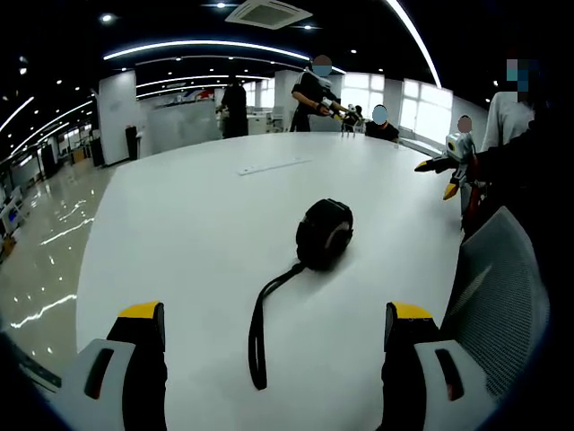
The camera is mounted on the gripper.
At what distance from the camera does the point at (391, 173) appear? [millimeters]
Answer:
About 686 millimeters.
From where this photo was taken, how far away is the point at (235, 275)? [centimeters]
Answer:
About 24.8 centimeters from the camera.
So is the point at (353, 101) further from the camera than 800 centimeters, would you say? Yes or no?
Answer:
no
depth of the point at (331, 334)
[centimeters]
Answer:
18.4 centimeters.
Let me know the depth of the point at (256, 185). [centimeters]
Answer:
I'd estimate 49.0 centimeters.
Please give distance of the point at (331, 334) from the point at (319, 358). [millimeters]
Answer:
They're about 34 millimeters apart.
